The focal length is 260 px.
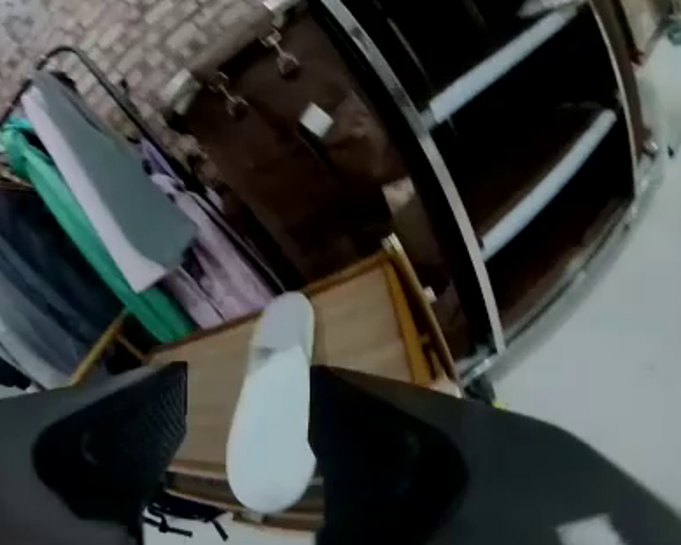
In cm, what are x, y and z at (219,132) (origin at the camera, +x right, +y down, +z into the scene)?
(-18.7, -23.1, 36.4)

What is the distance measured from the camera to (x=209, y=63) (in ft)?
0.923

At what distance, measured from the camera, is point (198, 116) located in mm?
346

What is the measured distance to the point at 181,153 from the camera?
2.325 ft

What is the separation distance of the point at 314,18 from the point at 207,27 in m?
0.571

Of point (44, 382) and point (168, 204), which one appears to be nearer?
point (168, 204)

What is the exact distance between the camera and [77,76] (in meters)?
0.454

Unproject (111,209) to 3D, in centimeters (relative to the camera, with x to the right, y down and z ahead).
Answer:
(-40.9, -11.0, 35.1)

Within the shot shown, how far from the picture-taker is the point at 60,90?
26.5 cm

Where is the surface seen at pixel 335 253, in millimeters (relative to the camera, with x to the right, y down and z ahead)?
(-9, -35, 496)

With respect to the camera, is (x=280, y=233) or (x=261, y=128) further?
(x=280, y=233)

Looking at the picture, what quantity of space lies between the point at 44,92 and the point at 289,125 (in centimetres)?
52.4

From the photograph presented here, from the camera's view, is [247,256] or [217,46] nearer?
[217,46]

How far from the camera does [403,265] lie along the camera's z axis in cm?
40.1

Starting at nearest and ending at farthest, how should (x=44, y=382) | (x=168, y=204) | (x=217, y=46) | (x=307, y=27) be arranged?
(x=217, y=46)
(x=307, y=27)
(x=168, y=204)
(x=44, y=382)

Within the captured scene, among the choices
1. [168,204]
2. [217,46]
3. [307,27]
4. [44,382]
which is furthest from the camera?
[44,382]

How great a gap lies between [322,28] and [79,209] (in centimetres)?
57.5

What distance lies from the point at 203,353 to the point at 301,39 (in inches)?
23.24

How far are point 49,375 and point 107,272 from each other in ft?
1.410

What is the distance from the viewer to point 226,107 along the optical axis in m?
0.338

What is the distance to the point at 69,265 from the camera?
53.8 centimetres

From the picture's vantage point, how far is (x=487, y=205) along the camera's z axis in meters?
0.570

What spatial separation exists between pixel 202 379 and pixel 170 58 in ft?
3.069
